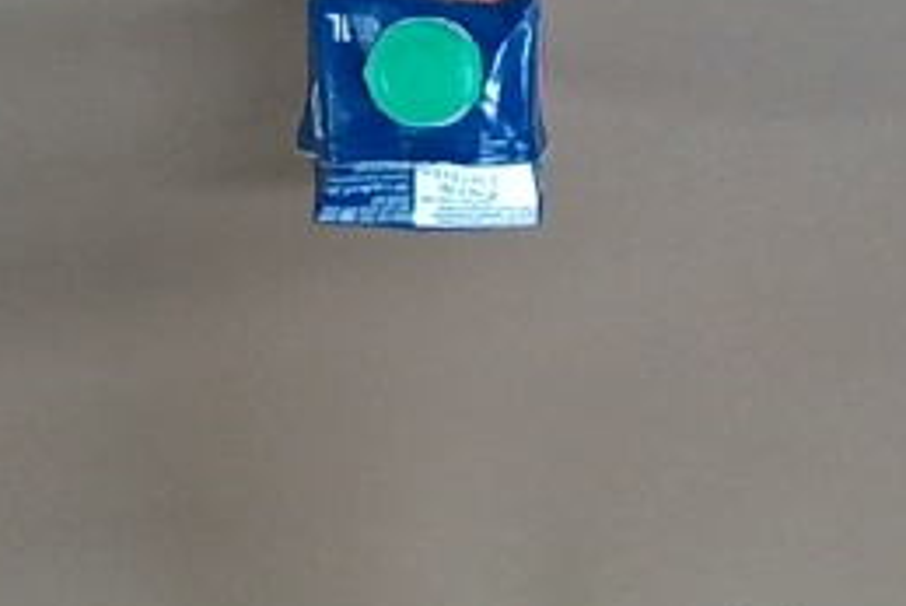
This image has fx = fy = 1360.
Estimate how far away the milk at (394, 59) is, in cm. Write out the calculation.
True size ≈ 6.8 cm
Edges: (309, 59), (536, 59)
Apparent size = 536 - 309 = 227 px
Distance = focal length × true size / apparent size = 1360 × 6.8 / 227 = 40.7 cm
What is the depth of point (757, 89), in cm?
60.4
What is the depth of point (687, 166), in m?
0.61
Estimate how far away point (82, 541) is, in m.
0.67
